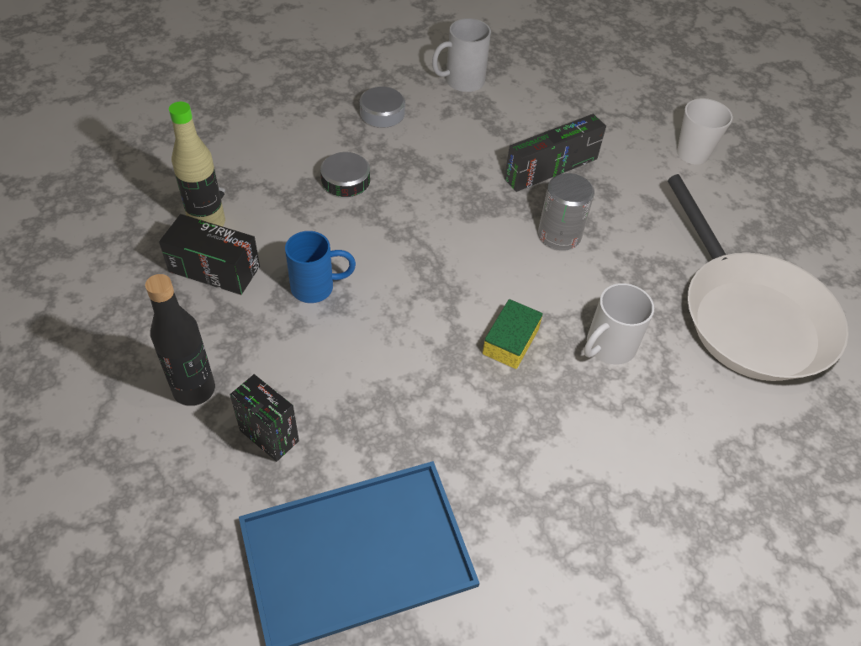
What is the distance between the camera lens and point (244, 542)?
1009 mm

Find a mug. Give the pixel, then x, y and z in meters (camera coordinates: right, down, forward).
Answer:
(315, 273), at (-0.170, -0.073, 1.207)

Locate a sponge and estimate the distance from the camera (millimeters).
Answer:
(512, 333), 1191 millimeters

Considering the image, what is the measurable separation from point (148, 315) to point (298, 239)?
0.255 meters

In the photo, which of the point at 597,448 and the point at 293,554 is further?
the point at 597,448

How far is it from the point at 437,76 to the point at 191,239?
2.145 feet

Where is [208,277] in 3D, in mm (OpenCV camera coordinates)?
(-344, -70, 1256)

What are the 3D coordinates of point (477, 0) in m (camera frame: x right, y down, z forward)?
(0.103, -0.711, 1.792)

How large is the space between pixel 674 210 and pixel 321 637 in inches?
36.19

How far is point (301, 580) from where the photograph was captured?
994 millimetres

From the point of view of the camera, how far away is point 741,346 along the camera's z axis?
1.243 m

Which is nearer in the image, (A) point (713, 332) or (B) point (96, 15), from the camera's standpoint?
(A) point (713, 332)

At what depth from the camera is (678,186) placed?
4.449 feet

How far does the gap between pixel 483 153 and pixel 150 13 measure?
79.3 centimetres

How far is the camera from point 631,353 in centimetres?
120.3

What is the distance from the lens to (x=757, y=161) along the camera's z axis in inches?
59.48

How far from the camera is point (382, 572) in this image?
1005 mm

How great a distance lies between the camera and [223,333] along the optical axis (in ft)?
3.989

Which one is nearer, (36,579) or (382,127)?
(36,579)
